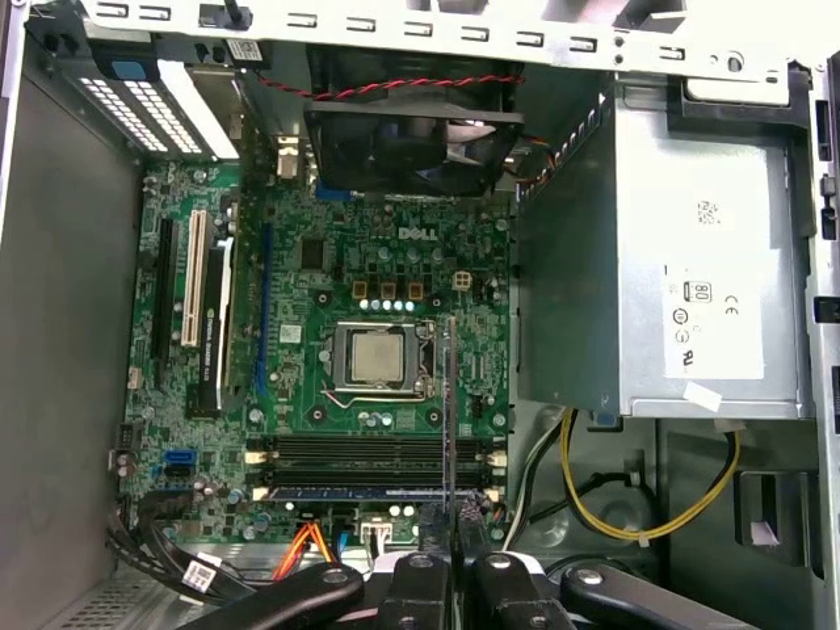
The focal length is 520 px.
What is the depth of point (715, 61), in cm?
21.0
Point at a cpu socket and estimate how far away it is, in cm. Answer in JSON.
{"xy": [383, 360], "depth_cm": 33.4}
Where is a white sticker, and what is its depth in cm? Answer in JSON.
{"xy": [710, 302], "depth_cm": 21.2}
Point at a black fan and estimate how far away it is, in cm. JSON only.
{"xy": [433, 147], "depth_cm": 24.6}
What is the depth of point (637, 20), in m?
0.37
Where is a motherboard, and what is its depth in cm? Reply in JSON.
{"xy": [322, 340], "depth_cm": 33.8}
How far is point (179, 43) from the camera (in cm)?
22.0
